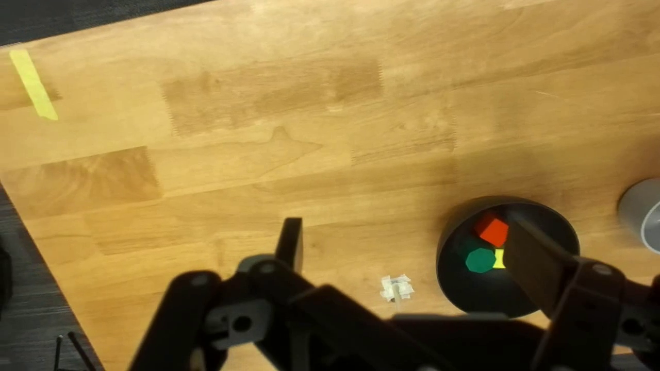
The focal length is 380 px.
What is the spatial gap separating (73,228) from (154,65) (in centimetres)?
28.4

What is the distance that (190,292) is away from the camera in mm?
101

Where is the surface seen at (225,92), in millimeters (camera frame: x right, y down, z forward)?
(-132, -119, 472)

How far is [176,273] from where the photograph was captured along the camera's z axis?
1.907 feet

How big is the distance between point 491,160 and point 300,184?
9.86 inches

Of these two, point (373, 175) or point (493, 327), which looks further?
point (373, 175)

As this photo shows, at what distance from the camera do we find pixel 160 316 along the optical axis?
0.093 meters

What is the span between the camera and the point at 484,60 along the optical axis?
439 millimetres

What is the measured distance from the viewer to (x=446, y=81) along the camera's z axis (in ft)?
1.479

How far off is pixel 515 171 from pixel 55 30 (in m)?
1.406

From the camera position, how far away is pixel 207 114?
0.484 metres

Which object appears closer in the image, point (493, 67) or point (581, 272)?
point (581, 272)

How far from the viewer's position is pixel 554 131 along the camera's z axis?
18.32 inches

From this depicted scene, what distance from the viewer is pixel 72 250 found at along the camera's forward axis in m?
0.577

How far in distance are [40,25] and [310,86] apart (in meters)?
1.221

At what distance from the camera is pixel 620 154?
1.546ft

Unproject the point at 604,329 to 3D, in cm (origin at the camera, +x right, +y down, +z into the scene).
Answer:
(6.0, 3.1, 8.4)

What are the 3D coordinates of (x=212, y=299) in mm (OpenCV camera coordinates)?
(-32, 30, 101)

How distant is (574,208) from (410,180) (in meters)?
0.221

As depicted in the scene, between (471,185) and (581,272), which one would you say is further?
(471,185)

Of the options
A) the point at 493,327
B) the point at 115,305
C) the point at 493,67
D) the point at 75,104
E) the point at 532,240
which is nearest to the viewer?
the point at 493,327

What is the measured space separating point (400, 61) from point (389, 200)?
0.593ft

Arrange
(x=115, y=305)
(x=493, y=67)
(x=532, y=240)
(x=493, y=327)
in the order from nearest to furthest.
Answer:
(x=493, y=327) < (x=532, y=240) < (x=493, y=67) < (x=115, y=305)
